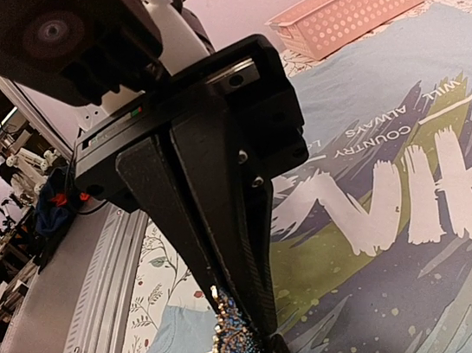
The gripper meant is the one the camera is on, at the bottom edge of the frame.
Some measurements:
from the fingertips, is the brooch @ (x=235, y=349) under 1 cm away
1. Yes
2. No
2

